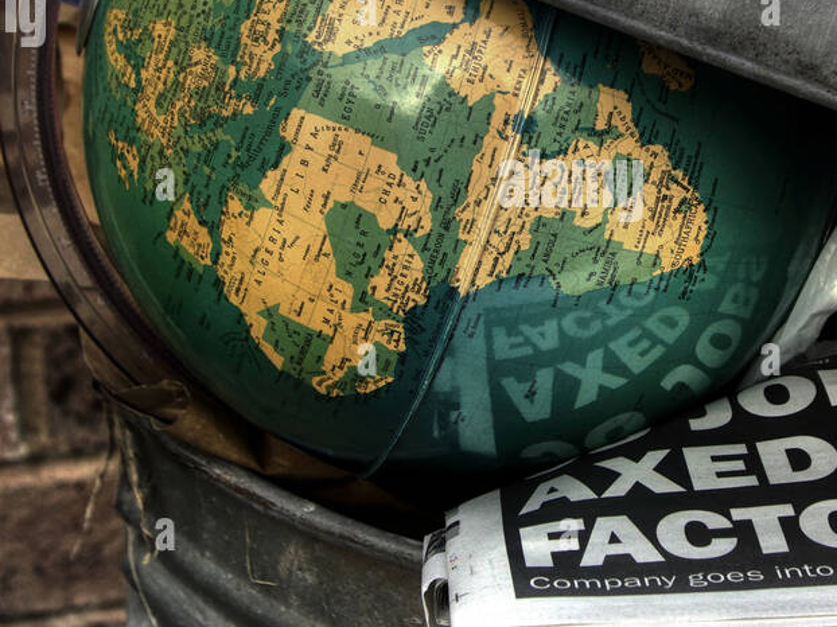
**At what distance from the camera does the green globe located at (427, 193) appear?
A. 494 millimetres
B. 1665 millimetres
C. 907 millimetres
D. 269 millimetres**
C

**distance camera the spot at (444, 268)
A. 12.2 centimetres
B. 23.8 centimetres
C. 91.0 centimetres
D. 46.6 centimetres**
C

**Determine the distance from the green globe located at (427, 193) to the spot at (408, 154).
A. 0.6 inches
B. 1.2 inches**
A

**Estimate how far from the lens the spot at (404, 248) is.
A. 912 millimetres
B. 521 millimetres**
A

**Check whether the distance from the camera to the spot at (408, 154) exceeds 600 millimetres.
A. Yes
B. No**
A

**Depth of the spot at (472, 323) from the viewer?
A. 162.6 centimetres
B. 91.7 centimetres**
B

